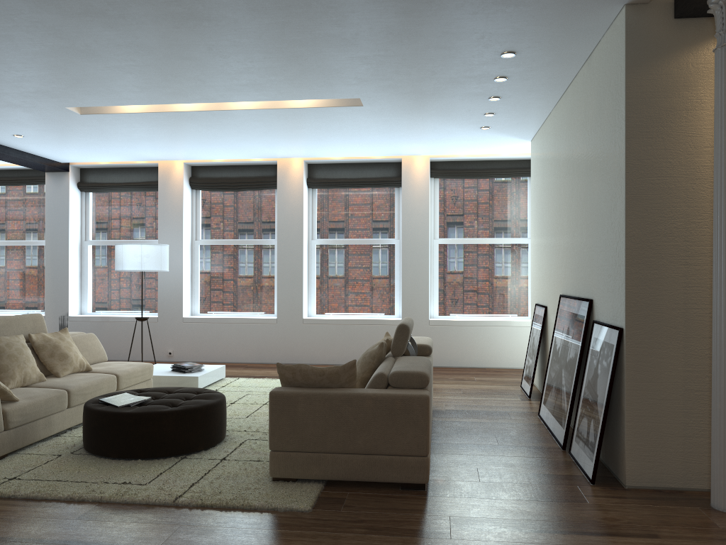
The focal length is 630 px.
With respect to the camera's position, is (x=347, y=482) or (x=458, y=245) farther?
(x=458, y=245)

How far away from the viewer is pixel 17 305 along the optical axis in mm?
10128

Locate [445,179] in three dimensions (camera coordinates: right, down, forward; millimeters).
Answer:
(1229, -1388, 9357)

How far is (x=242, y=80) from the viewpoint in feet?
17.9

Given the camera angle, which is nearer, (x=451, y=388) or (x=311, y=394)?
(x=311, y=394)

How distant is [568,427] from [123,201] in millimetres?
7830

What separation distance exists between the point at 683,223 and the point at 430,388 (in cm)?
195

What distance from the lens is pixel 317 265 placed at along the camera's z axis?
9545mm

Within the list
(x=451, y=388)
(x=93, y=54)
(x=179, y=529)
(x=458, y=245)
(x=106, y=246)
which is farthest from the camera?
(x=106, y=246)

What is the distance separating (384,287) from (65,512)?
6.37 meters

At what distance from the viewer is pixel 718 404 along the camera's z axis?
11.6 ft

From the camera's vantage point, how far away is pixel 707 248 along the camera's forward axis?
12.6 ft

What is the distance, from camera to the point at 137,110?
258 inches

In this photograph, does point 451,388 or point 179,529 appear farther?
point 451,388

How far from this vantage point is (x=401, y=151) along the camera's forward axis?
8554 millimetres

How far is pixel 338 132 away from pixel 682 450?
503 centimetres

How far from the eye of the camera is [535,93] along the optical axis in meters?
5.81

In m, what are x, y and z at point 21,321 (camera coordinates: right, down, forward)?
(-3.08, 0.44, 5.68)

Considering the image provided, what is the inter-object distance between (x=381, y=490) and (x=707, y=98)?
10.2 ft

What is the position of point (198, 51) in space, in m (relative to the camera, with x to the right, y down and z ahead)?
(-1.24, -1.67, 4.74)

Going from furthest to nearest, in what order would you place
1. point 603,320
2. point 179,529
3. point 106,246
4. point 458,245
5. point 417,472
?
point 106,246
point 458,245
point 603,320
point 417,472
point 179,529

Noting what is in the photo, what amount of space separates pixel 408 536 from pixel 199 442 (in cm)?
199

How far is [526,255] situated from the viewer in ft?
30.1
